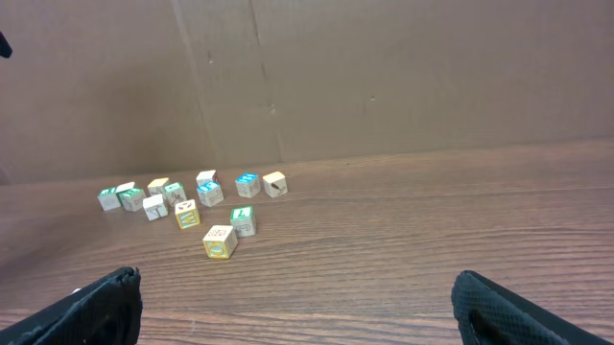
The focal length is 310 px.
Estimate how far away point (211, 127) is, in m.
0.650
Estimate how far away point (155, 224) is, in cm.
50.4
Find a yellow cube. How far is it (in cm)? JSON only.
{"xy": [186, 211], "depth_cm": 47.0}
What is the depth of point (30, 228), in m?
0.555
